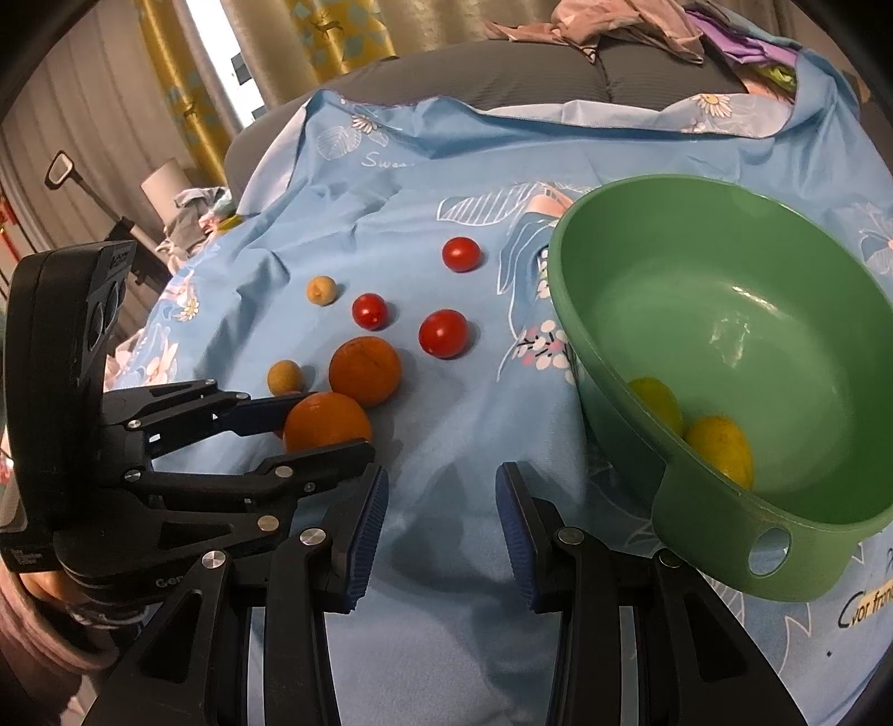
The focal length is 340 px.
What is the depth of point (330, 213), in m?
0.339
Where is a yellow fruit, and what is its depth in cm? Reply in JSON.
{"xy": [658, 399], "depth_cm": 12.3}
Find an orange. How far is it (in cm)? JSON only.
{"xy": [323, 419], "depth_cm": 15.5}
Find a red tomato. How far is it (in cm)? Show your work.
Pixel: (445, 329)
Opposite edges: (419, 333), (468, 333)
Apparent size = 468 − 419 = 49 px
True size ≈ 2.8 cm
Distance = focal length × true size ÷ apparent size = 340 × 2.8 ÷ 49 = 19.4 cm
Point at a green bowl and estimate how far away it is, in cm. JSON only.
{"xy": [692, 283], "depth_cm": 16.9}
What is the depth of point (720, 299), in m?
0.161
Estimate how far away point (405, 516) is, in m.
0.144
